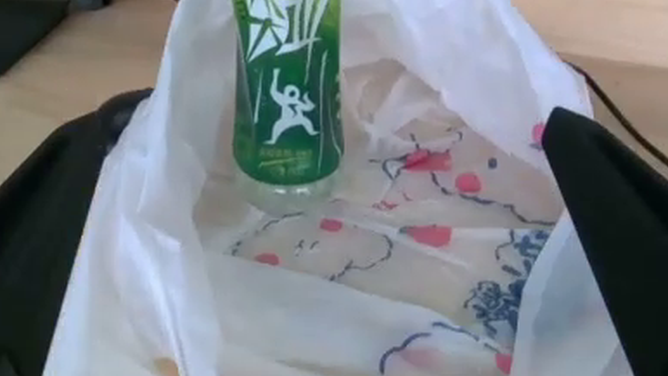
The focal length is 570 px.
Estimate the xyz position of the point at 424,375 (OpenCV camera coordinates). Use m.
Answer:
(0.038, 0.080, 0.252)

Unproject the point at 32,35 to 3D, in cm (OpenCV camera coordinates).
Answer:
(-29.7, -15.0, 52.5)

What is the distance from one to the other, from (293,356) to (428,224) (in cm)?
12.2

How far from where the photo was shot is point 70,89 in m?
0.463

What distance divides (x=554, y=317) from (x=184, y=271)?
166 mm

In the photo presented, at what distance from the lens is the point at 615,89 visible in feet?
1.628

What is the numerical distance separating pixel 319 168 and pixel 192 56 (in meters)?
0.100

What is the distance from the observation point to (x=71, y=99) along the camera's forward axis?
1.475ft

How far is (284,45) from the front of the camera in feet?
0.945

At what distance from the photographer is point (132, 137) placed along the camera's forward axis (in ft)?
0.901

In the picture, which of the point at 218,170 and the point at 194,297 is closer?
the point at 194,297

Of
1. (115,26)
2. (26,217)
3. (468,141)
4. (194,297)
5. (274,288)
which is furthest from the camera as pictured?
(115,26)

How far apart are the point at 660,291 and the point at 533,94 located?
276mm

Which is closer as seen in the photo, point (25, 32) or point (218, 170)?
point (218, 170)

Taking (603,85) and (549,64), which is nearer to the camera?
(549,64)

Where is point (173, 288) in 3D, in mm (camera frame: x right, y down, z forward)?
(-65, 41, 229)

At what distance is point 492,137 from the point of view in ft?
1.232

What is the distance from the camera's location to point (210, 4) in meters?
0.333

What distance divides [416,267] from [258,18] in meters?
0.154

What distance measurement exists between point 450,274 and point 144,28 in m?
0.429

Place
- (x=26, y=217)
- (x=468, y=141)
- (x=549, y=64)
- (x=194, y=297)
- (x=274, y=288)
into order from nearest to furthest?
(x=26, y=217)
(x=194, y=297)
(x=274, y=288)
(x=549, y=64)
(x=468, y=141)

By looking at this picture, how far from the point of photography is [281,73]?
29.9 cm

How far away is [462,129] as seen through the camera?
15.96 inches
